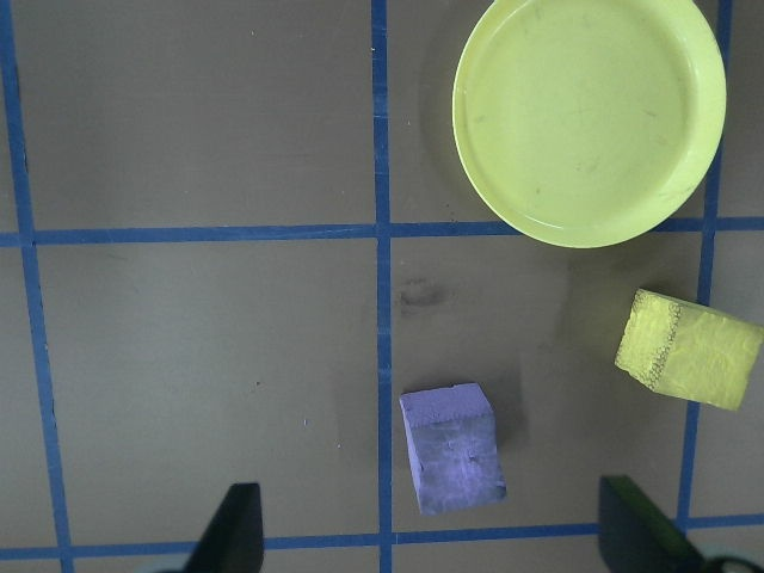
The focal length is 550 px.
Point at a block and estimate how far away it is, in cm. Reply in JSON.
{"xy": [449, 423], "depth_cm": 35.1}
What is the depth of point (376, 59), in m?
0.365
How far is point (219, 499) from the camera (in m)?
0.414
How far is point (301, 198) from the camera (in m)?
0.378
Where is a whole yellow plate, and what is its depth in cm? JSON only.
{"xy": [590, 100], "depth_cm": 37.5}
